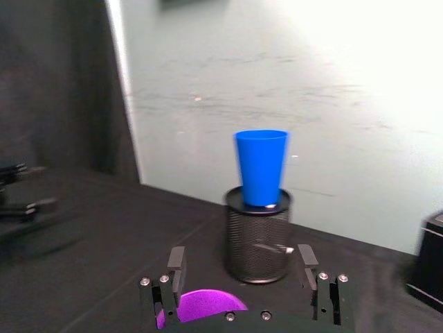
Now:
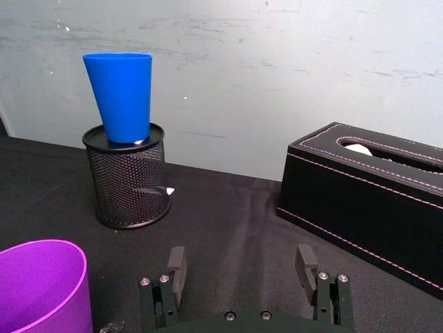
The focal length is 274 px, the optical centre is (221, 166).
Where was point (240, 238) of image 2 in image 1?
[367, 312]
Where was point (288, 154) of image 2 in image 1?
[426, 230]
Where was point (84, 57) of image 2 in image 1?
[236, 135]
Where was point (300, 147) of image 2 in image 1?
[438, 223]
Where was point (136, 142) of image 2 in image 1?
[266, 206]
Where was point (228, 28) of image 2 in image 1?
[342, 93]
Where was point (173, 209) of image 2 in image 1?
[293, 270]
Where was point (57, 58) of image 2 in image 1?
[186, 121]
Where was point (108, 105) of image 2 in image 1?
[249, 175]
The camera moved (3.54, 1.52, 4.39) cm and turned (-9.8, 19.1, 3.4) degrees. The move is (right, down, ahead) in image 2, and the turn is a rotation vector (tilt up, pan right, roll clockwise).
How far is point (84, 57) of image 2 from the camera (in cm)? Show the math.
Match in image 1: (236, 135)
Lens distortion: small
With the camera's turn undone = (236, 135) rotated by (9.8, -19.1, -3.4) degrees = (138, 85)
Parallax in x = 138 − 84 = 54 px
Pixels from centre = 138 − 221 = -83 px
Depth = (focal length × move right − pixels from centre × move ahead) / parallax = (274 × 3.54 − (-83) × 4.39) / 54 = (969.96 − (-364.37)) / 54 = 1334.33 / 54 = 24.7 cm
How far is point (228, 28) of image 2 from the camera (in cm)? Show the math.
Match in image 1: (342, 93)
Lens distortion: small
With the camera's turn undone = (342, 93) rotated by (9.8, -19.1, -3.4) degrees = (242, 44)
Parallax in y = 44 − 28 = 16 px
Pixels from centre = 44 − 166 = -122 px
Depth = (focal length × move down − pixels from centre × move ahead) / parallax = (274 × 1.52 − (-122) × 4.39) / 16 = (416.48 − (-535.58)) / 16 = 952.06 / 16 = 59.5 cm
